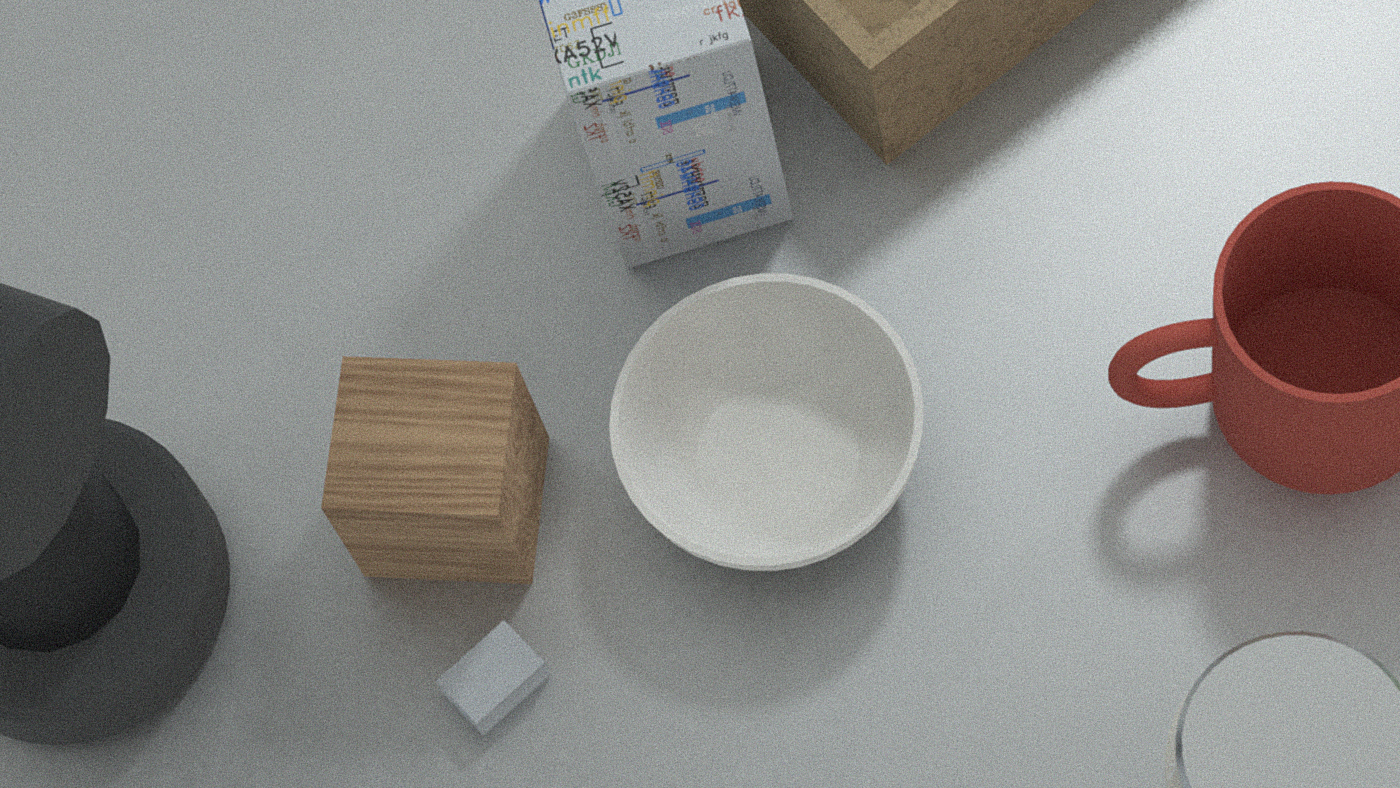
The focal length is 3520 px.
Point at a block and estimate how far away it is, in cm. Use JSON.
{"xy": [493, 677], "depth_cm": 122.0}
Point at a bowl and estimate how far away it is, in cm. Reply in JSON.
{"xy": [767, 421], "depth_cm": 125.5}
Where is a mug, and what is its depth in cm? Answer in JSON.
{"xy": [1303, 331], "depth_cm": 124.3}
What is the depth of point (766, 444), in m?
1.252
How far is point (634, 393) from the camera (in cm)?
123.5
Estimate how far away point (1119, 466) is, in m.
1.236
